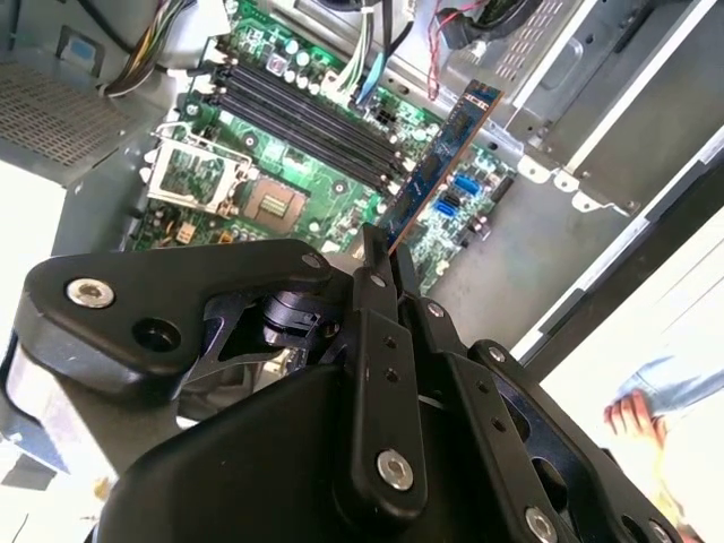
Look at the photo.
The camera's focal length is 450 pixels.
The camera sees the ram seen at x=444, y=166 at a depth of 144 millimetres.
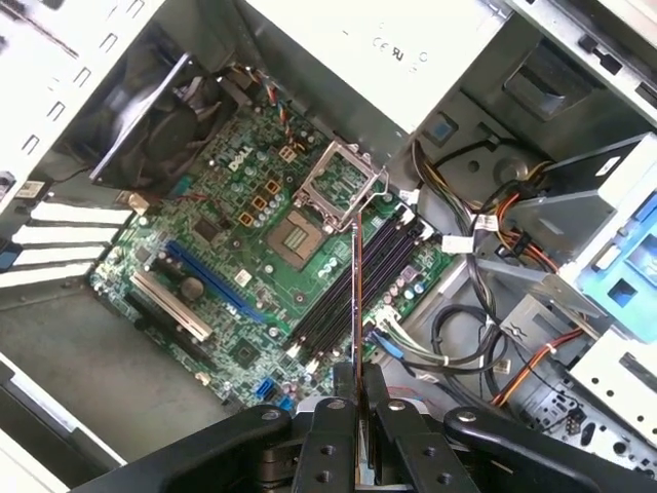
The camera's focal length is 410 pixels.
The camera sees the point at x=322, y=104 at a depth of 298 millimetres.
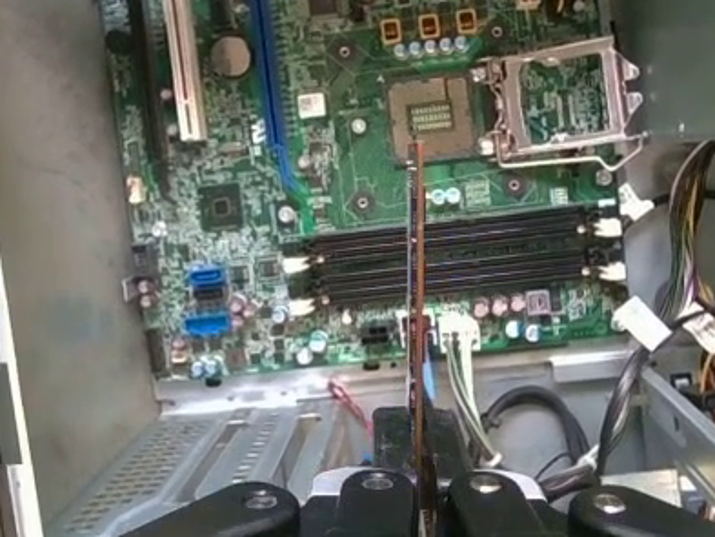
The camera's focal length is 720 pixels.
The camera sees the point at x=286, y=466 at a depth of 311 millimetres.
